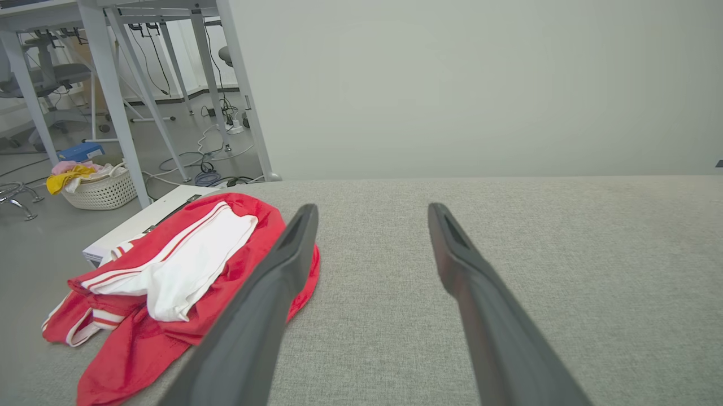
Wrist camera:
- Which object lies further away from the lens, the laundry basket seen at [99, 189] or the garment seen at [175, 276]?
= laundry basket
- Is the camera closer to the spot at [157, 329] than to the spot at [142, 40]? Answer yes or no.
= Yes
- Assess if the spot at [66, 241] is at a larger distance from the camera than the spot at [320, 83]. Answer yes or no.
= Yes
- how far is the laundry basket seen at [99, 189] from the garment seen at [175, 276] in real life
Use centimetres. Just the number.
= 117.5
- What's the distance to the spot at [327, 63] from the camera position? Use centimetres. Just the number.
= 59.3
